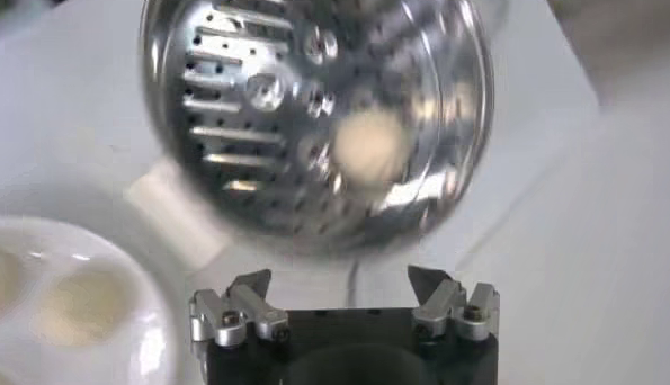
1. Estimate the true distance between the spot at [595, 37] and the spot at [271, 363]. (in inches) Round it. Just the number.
34
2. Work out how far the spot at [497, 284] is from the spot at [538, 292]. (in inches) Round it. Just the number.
4
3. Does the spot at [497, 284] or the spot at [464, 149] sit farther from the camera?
spot at [497, 284]
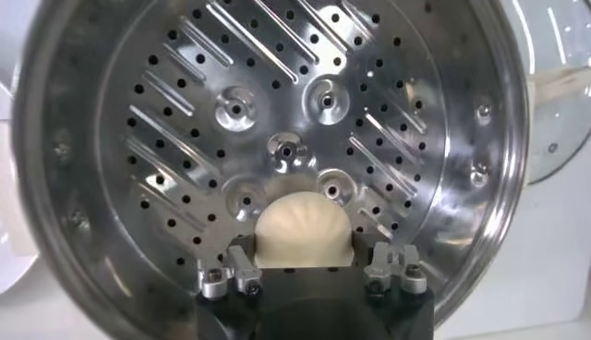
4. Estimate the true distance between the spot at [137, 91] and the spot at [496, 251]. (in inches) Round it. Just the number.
11
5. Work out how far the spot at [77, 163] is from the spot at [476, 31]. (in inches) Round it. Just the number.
11
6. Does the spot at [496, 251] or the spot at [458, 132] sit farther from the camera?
spot at [458, 132]
